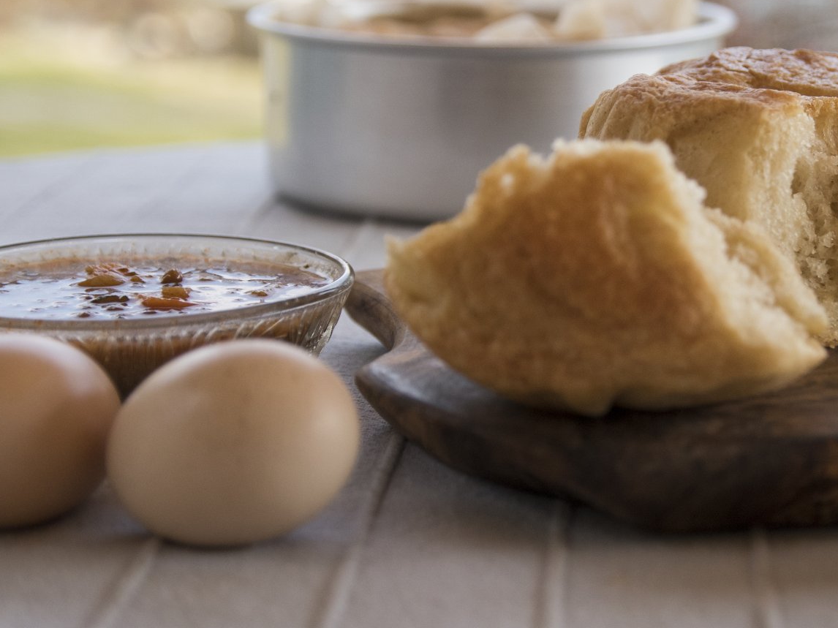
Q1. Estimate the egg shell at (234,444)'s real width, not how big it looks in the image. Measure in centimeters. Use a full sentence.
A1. To grasp the egg shell at (234,444), the gripper must open about 4.7 cm.

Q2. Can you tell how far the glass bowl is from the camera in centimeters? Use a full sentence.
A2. Relative to the camera, the glass bowl sits at a depth of 53.8 cm.

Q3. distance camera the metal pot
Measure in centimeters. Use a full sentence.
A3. The metal pot lies at roughly 80.2 cm from the camera.

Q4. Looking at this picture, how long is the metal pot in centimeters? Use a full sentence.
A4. At its longest, the metal pot measures roughly 18.8 cm.

